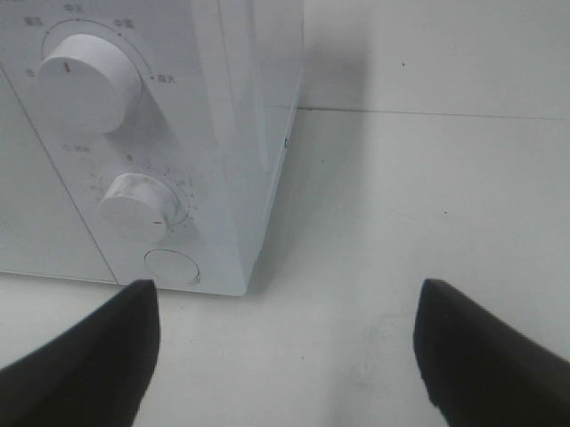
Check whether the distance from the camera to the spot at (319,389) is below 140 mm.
No.
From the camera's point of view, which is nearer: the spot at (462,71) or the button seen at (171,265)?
The button seen at (171,265).
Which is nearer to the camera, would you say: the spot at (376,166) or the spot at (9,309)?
The spot at (9,309).
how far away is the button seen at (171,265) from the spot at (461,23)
532 mm.
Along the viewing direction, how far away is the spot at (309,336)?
300 mm.
